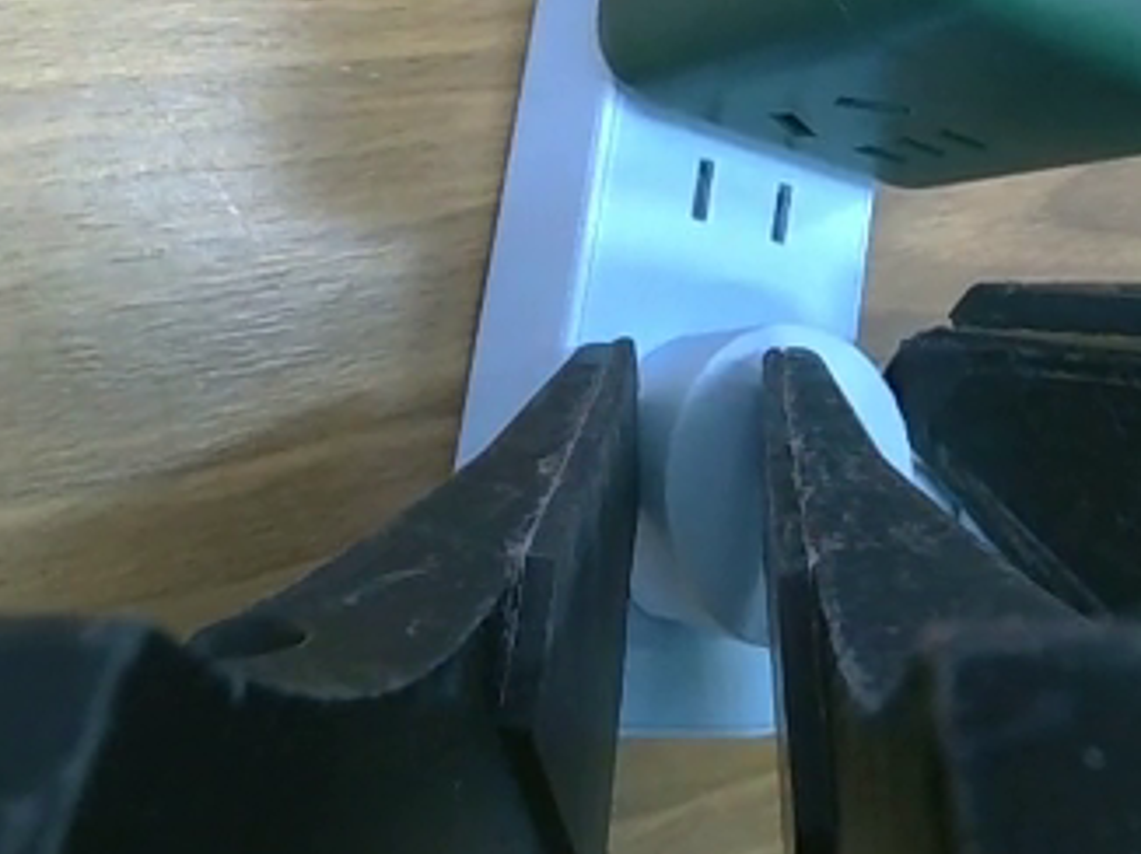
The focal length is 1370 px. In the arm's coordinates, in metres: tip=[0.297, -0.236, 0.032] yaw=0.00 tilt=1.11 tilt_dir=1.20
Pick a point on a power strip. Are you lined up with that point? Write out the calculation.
Power strip: at (659, 232)
Where the gripper would land if lowered vertically: (698, 375)
Error right in the image ≈ 0.004 m
Error up in the image ≈ 0.017 m
Image right, in the arm's axes = (cos(yaw), sin(yaw)) = (cos(0.00), sin(0.00)) = (1.000, 0.000)
Image up, in the arm's axes = (-sin(yaw), cos(yaw)) = (0.000, 1.000)
Move = error right * image right + error up * image up = 0.004 * (1.000, 0.000) + 0.017 * (0.000, 1.000) = (0.004, 0.017) m
Target = tip + move = (0.297, -0.236) + (0.004, 0.017) = (0.301, -0.219) m
Distance to move = sqrt(0.004^2 + 0.017^2) = 0.017 m
Lined up (within 0.02 m)? 0.017 < 0.02, so yes
